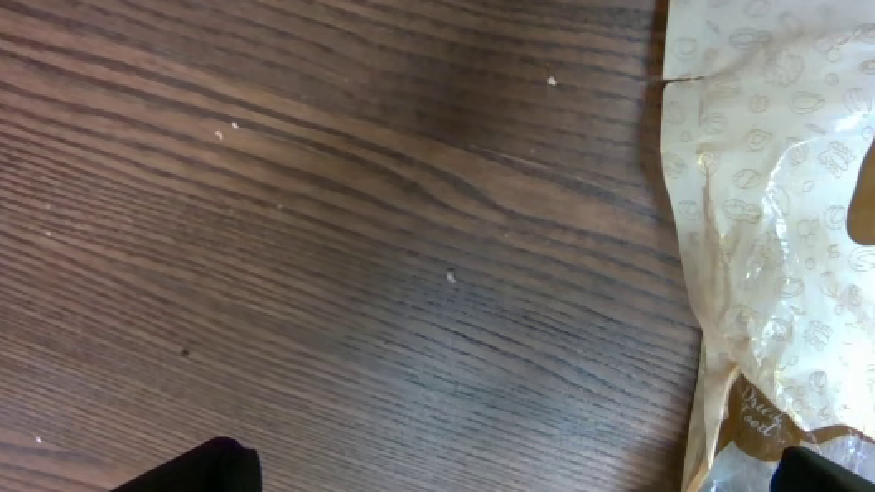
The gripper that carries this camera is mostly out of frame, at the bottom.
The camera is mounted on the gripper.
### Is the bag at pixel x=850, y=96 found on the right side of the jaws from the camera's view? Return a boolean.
true

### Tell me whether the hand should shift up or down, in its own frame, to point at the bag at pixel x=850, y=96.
up

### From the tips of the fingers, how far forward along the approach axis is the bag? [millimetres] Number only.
45

